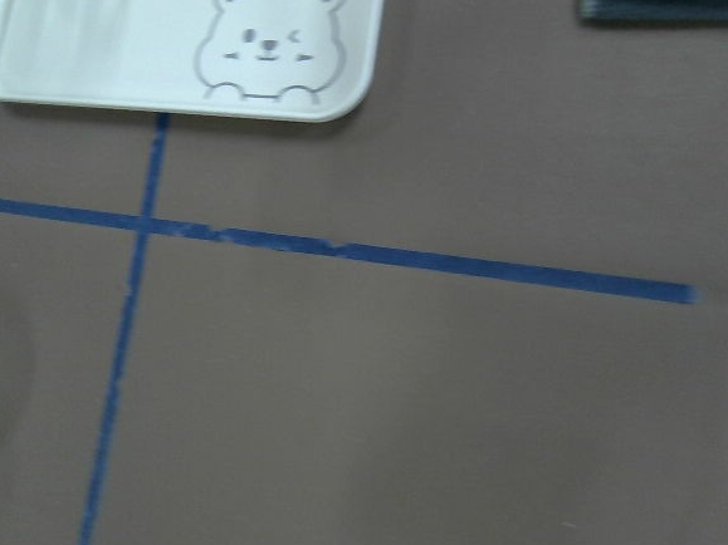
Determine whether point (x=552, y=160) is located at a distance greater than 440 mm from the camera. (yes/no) no
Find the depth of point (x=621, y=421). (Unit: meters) 0.298 m
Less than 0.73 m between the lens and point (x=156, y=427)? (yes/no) yes
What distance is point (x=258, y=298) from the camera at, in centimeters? 35.5 cm
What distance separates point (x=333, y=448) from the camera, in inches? 13.1 in
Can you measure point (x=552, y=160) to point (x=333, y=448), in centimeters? 20.4 cm
